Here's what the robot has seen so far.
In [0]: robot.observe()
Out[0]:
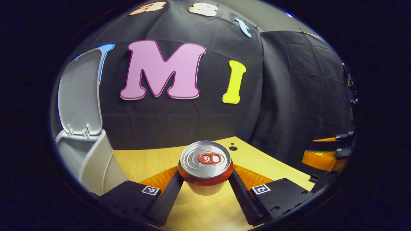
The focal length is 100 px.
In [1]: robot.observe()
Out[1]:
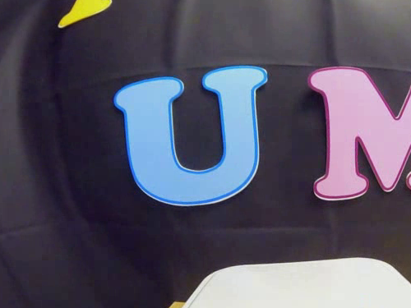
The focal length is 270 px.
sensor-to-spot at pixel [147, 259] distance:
61.9 centimetres.
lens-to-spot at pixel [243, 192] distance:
53.6 centimetres.
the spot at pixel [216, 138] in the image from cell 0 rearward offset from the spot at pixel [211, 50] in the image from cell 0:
29.7 centimetres.
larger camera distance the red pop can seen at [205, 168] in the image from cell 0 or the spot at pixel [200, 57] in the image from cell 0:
The spot at pixel [200, 57] in the image from cell 0.
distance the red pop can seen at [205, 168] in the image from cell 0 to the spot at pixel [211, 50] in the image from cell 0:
53.9 centimetres.
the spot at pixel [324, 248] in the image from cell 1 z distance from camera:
50.0 centimetres.
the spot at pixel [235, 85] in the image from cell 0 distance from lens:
56.4 centimetres.
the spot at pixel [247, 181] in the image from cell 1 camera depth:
52.9 centimetres.
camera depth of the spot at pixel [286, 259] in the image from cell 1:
52.5 centimetres.
